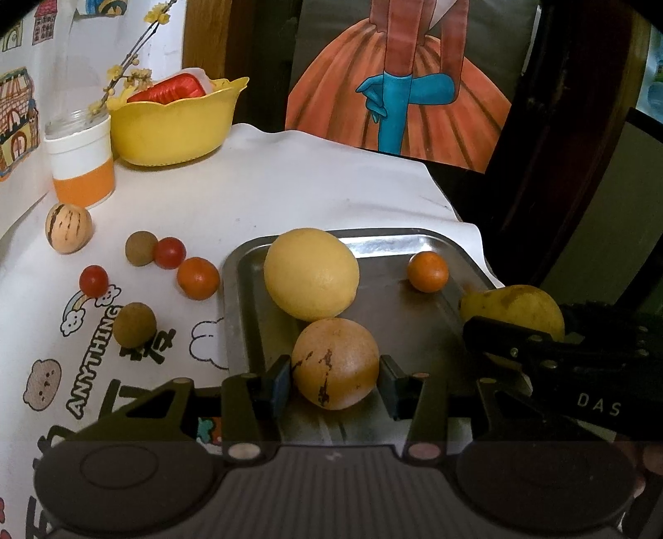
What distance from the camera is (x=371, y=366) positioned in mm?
143

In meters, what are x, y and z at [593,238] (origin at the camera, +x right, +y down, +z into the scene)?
(0.616, -0.116, 0.531)

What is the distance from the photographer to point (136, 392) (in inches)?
5.51

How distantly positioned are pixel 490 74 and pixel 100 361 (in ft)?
3.06

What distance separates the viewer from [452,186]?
0.84 m

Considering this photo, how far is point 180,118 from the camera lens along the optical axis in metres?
0.27

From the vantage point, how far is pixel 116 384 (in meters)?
0.14

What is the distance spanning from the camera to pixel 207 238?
24.7cm

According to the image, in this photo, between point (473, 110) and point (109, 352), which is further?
point (473, 110)

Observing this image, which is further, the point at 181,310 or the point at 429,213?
the point at 429,213

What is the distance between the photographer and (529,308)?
0.15 metres

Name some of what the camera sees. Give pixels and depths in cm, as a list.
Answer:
- grapefruit (311, 273): 16.9 cm
- streaked melon (335, 364): 13.6 cm
- steel tray (418, 327): 20.9 cm

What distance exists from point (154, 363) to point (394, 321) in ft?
0.52

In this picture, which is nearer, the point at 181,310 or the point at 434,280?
the point at 181,310

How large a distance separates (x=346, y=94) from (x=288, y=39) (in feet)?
0.65

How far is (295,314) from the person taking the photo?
0.18 m

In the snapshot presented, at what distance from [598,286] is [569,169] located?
0.32m

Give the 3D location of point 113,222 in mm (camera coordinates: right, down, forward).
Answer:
(-221, -65, 244)
